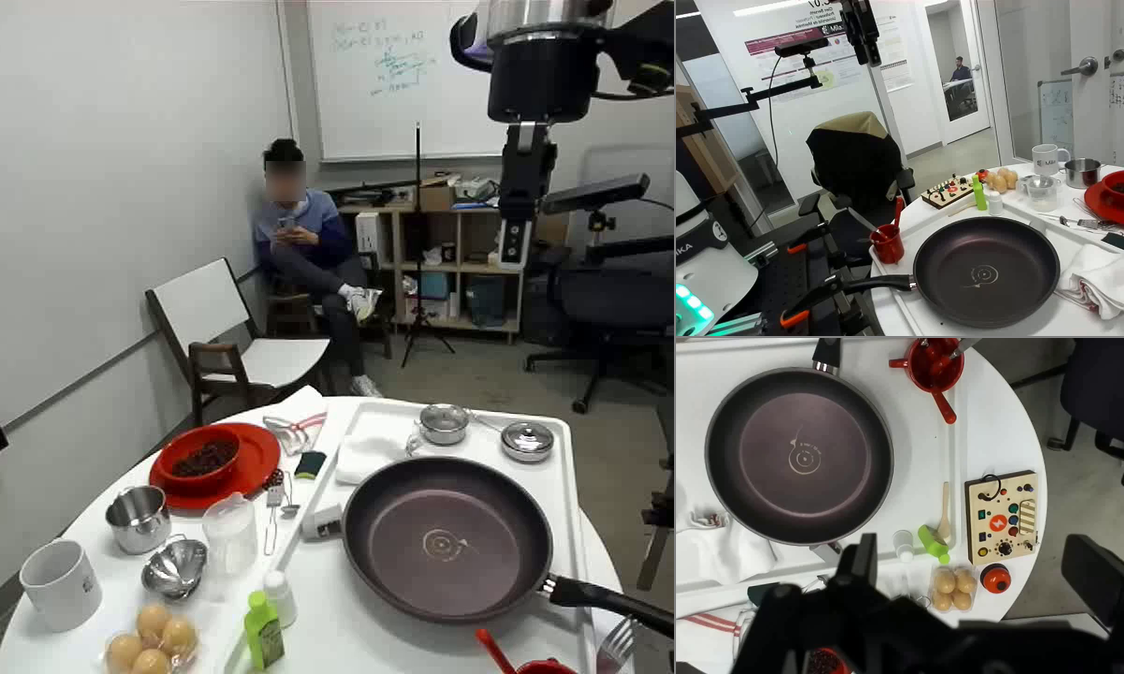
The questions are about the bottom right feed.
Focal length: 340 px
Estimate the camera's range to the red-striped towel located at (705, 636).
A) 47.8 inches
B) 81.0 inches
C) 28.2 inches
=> C) 28.2 inches
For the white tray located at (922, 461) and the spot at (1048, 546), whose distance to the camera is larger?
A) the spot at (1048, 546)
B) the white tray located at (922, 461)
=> A) the spot at (1048, 546)
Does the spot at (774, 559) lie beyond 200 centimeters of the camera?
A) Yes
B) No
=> B) No
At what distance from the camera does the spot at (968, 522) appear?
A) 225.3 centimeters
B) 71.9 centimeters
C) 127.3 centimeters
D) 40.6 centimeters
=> B) 71.9 centimeters
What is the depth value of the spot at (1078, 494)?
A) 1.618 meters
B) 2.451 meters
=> A) 1.618 meters
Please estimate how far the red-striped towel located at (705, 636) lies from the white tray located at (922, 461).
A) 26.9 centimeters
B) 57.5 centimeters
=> B) 57.5 centimeters
